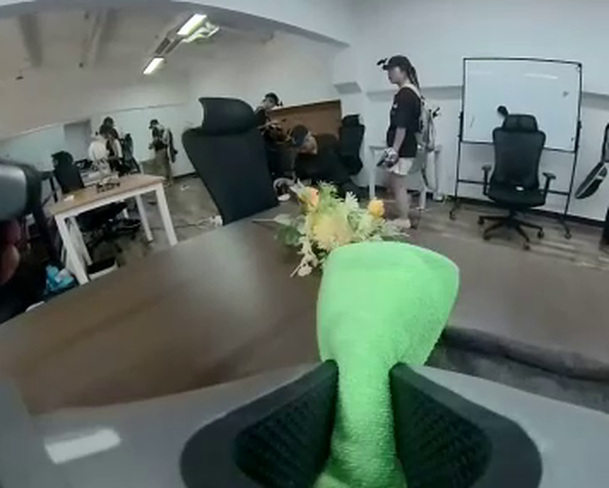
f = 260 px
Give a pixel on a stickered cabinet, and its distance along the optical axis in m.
Not in frame.
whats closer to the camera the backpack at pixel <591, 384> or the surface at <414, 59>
The backpack at pixel <591, 384>.
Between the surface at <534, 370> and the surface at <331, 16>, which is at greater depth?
The surface at <331, 16>.
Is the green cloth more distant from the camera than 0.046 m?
Yes.
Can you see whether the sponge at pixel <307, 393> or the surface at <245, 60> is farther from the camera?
No sponge in this image.
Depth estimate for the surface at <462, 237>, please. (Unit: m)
~2.01 m.
